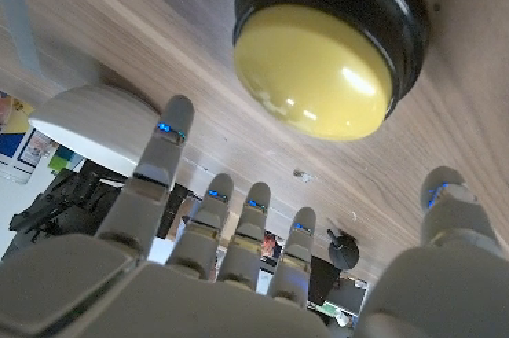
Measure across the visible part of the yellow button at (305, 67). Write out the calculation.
Actual span ≈ 6.4 cm
Edges: (239, 35), (387, 108)
Apparent span = √((387 − 239)² + (108 − 35)²) = 165 px
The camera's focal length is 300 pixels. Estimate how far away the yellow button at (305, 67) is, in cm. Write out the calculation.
Depth = focal length × actual span / apparent span = 300 × 6.4 / 165 = 11.6 cm
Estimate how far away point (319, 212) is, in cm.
45.6
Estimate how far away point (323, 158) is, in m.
0.274
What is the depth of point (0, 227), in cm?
187.1
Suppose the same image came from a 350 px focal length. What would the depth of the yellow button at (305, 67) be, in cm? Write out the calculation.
Depth = focal length × actual span / apparent span = 350 × 6.4 / 165 = 13.6 cm
